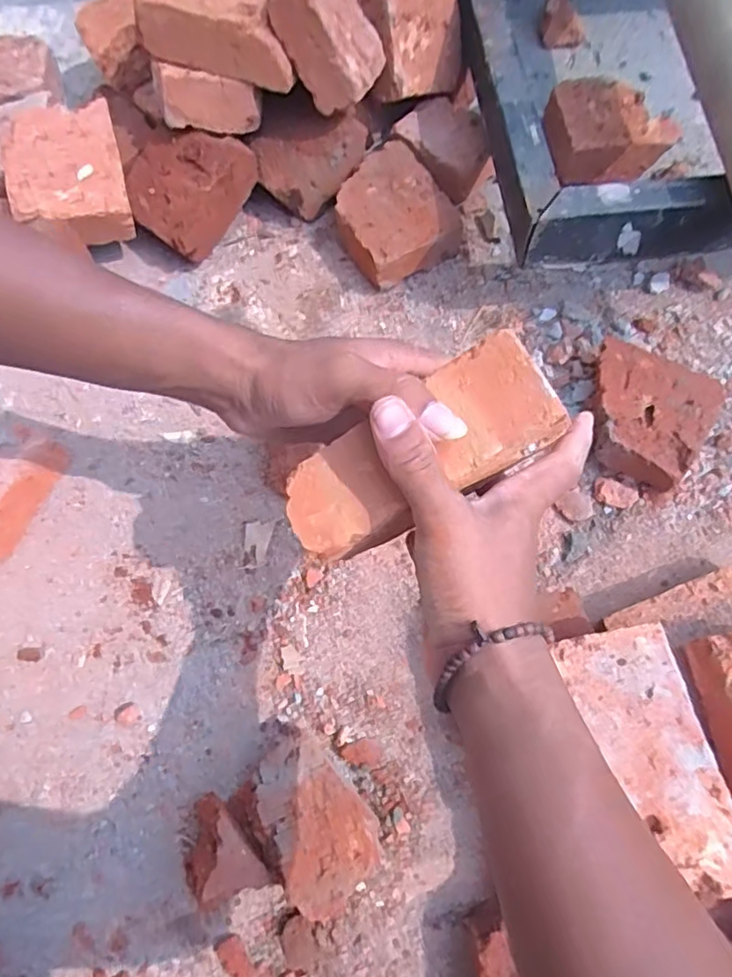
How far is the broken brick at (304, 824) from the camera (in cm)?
45.1
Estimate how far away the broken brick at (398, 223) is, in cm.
63.4
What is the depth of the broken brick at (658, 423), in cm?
54.9
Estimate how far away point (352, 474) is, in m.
0.277
